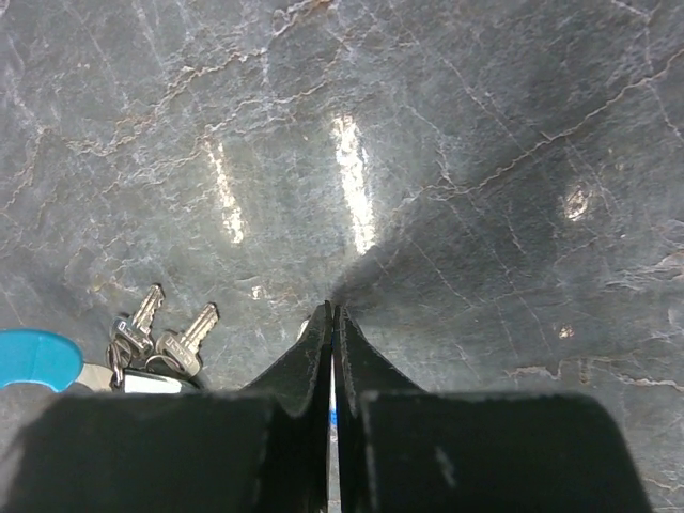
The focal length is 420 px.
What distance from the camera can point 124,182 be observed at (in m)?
0.167

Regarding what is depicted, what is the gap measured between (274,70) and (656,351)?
5.41 inches

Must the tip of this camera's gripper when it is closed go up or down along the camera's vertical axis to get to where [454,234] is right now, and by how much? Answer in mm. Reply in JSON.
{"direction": "up", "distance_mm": 28}

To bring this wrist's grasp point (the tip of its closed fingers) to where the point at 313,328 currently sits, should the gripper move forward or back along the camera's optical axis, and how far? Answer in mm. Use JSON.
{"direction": "back", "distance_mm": 29}

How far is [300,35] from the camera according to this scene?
11.8 centimetres

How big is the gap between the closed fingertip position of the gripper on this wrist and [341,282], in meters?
0.012

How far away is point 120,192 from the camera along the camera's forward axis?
171 millimetres

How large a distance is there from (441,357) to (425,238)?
4.4 centimetres

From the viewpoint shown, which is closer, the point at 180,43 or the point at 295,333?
the point at 180,43

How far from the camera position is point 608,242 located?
0.361 feet

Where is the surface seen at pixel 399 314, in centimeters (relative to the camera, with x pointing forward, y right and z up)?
(14.4, 2.0, -2.0)

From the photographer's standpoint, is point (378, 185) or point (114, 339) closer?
point (378, 185)

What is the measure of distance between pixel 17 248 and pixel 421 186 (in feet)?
0.700

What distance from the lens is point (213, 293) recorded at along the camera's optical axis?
174 mm

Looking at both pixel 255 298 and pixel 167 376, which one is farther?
pixel 167 376

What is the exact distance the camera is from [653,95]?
94mm

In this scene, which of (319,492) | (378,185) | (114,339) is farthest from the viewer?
(114,339)

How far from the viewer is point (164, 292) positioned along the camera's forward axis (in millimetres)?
186

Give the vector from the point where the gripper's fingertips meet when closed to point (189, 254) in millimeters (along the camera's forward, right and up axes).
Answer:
(21, -59, 22)

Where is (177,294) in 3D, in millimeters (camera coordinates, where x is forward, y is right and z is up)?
(183, -71, -16)

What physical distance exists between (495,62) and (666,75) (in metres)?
0.037

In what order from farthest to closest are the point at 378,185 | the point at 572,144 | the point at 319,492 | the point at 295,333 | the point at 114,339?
the point at 114,339, the point at 295,333, the point at 378,185, the point at 572,144, the point at 319,492

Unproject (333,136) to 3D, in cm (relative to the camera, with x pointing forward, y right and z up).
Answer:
(12.7, -0.2, 3.7)

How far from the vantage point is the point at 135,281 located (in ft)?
0.624

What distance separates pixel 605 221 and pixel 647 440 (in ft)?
0.243

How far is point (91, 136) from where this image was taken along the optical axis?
0.538ft

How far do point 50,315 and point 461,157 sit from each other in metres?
0.233
